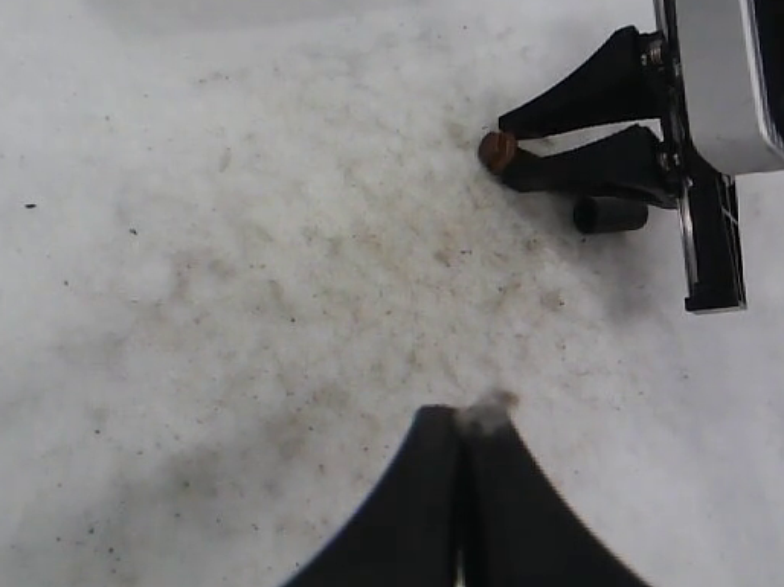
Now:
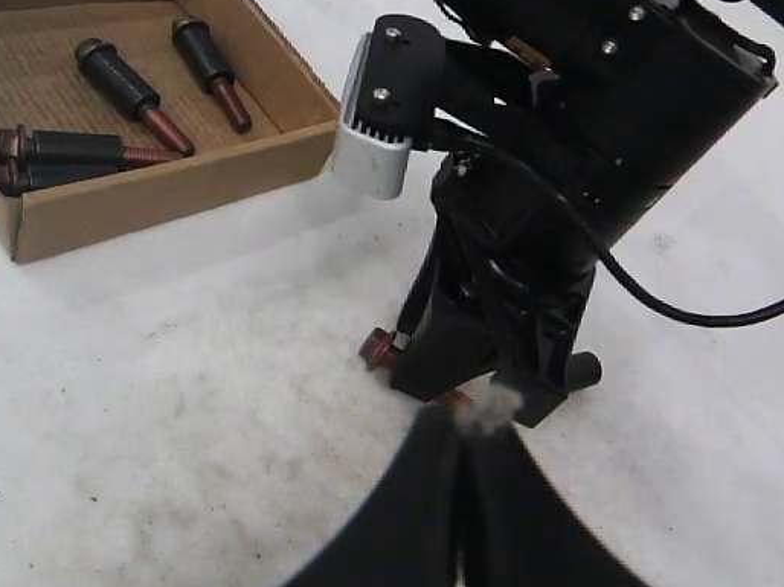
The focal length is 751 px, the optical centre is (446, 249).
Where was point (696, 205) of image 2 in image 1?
hidden
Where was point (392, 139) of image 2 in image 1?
moved
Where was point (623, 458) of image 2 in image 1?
[652, 304]
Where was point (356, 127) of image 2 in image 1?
moved
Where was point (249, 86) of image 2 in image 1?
out of view
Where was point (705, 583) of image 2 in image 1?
[710, 431]
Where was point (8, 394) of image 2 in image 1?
[49, 109]
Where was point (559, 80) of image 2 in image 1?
moved
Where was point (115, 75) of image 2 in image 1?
out of view
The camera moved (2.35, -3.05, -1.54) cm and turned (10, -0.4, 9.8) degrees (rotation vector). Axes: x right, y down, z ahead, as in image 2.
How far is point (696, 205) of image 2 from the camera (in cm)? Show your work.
Match in image 1: hidden, so can't triangulate
Depth ≈ 53.6 cm
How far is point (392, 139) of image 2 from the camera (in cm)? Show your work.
Match in image 1: it moved, so can't triangulate
Depth ≈ 24.6 cm
